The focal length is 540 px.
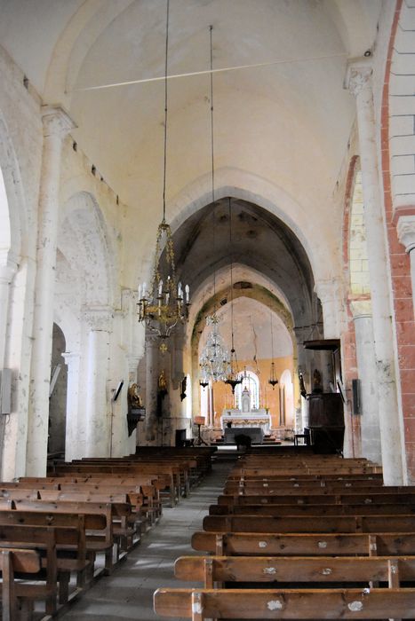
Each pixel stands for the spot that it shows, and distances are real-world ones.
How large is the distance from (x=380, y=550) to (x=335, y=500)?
1978 mm

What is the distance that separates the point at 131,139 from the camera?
12984 mm

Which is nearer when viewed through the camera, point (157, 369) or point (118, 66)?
point (118, 66)

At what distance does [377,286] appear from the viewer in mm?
7211

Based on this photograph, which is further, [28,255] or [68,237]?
[68,237]

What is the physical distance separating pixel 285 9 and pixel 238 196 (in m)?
5.27

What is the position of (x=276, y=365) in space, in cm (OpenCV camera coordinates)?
(391, 308, 3053)

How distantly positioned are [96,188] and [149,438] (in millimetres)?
11267

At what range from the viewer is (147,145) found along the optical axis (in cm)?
1360

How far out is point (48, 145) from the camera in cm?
905

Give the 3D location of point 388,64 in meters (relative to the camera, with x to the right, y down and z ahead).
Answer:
(2.33, -3.17, 6.95)

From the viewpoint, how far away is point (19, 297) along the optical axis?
26.7 feet

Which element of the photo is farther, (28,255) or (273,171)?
(273,171)

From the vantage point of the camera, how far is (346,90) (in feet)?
32.2

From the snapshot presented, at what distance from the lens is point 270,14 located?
10.1 metres

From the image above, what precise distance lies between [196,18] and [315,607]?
436 inches

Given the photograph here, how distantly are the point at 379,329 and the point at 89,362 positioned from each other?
752cm

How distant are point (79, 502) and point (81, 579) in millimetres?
688

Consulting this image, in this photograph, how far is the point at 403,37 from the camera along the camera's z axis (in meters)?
6.65

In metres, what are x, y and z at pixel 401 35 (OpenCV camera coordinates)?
(2.38, -3.39, 6.64)

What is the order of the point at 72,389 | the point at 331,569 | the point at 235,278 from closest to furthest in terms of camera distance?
the point at 331,569
the point at 72,389
the point at 235,278

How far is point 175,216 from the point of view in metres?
14.1

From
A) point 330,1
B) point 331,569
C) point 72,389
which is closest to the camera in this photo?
point 331,569
